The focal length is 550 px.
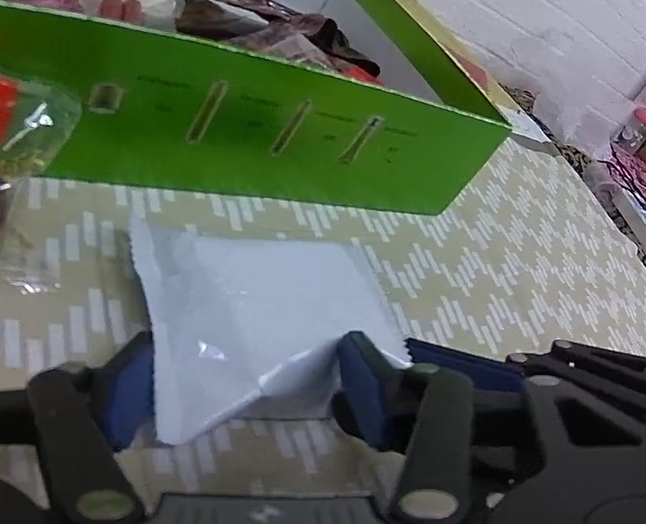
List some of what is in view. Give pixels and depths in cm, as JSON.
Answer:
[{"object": "pale blue-white snack packet", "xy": [252, 302], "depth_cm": 15.8}, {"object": "open green box", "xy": [222, 104], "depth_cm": 18.7}]

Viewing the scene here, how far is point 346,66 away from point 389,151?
0.273 ft

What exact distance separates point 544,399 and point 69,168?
170mm

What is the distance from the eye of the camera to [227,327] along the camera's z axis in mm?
150

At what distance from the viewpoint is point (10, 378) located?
133 mm

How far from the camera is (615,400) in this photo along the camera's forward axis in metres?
0.171

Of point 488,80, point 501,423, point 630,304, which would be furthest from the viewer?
point 488,80

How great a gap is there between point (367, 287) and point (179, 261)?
2.40 inches

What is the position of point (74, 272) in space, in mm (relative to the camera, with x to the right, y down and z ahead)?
(-80, 4, 166)

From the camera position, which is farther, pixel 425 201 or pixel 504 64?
pixel 504 64

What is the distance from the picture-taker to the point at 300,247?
0.606ft

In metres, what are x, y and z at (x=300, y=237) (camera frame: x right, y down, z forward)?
(-0.010, -0.010, 0.237)

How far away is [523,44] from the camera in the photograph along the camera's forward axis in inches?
37.98

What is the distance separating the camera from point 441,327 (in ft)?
0.815

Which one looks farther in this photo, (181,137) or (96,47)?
(181,137)

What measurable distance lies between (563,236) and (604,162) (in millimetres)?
709

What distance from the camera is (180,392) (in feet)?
0.457

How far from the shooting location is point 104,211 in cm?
18.9
